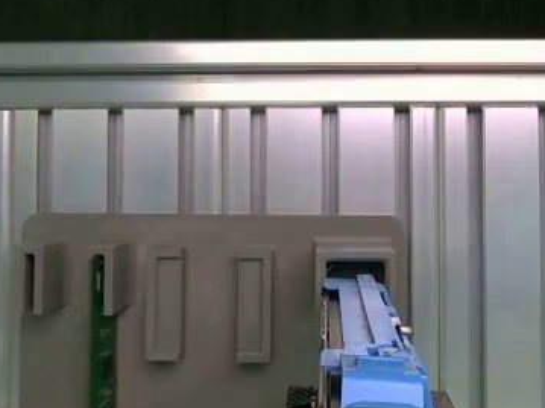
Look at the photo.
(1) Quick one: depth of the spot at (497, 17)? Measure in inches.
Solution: Approx. 41.4 inches.
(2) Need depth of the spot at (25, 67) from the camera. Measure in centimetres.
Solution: Approx. 34.0 centimetres.
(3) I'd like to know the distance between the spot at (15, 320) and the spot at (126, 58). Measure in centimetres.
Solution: Approx. 15.6 centimetres.
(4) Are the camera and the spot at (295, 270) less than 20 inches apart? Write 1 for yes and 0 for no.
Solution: 1
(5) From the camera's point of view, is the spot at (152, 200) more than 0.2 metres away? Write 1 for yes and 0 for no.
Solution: 1
